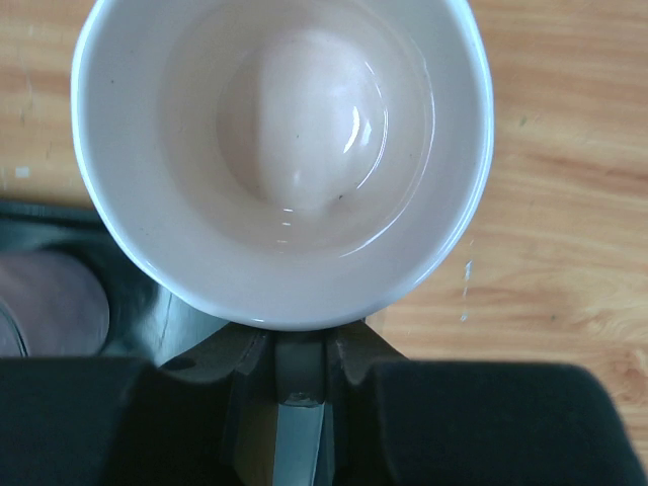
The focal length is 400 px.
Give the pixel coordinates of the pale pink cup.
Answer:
[284, 153]

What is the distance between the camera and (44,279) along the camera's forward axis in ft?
0.640

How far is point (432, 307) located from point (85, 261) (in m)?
0.226

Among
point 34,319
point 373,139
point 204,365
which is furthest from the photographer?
point 34,319

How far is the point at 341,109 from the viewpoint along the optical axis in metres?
0.126

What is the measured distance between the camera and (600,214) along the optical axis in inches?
10.52

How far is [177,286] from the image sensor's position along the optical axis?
0.089 metres

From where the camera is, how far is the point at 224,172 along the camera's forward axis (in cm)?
12.6

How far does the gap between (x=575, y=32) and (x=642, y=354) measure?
0.750 feet

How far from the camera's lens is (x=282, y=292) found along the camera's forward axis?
10.0 centimetres

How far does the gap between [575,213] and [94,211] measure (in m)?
0.305

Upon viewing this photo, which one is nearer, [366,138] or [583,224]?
[366,138]

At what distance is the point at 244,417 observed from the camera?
0.062 metres

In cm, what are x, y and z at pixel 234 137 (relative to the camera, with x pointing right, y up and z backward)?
(-2.8, 3.3, -12.7)

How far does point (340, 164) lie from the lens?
129 millimetres

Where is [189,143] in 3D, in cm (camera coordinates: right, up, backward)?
(-3.8, 2.8, -11.4)

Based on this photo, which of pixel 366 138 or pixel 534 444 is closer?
pixel 534 444

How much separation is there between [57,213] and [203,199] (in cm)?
16.0
